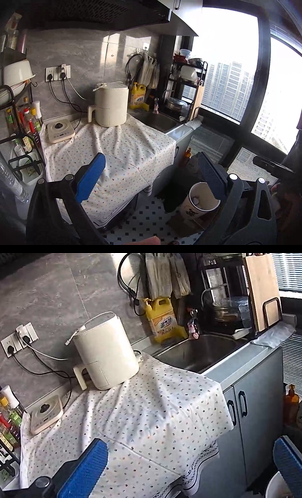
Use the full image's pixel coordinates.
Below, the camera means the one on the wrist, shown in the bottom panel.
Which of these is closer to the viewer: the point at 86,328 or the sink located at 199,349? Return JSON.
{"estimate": "point at 86,328"}
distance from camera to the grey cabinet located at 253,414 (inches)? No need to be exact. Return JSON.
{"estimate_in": 31}
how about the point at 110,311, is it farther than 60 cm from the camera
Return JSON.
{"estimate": true}
